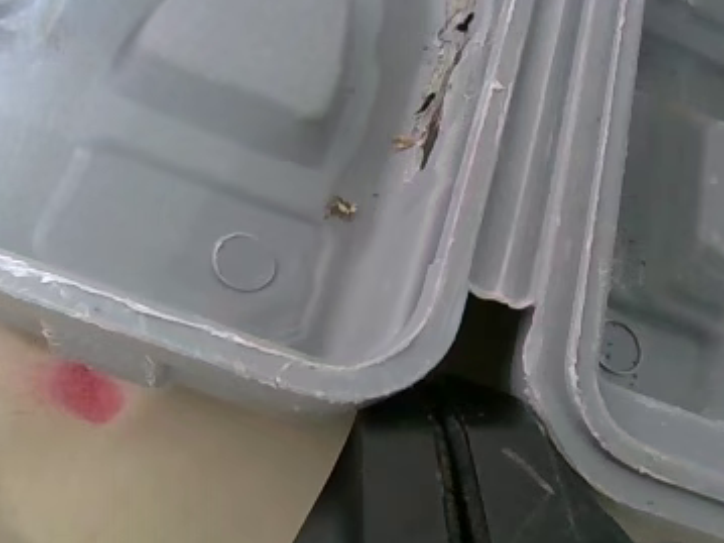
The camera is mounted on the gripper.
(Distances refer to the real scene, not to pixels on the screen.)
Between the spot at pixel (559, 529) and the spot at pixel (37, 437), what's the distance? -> 6.4 centimetres
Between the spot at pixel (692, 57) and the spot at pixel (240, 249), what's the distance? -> 8.3 centimetres
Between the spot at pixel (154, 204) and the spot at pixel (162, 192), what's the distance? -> 0.2 centimetres
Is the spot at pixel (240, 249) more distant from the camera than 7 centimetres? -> yep
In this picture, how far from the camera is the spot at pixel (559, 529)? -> 6.5 centimetres
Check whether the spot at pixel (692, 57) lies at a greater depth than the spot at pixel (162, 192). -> yep
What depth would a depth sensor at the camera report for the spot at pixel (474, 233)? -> 8.6 centimetres
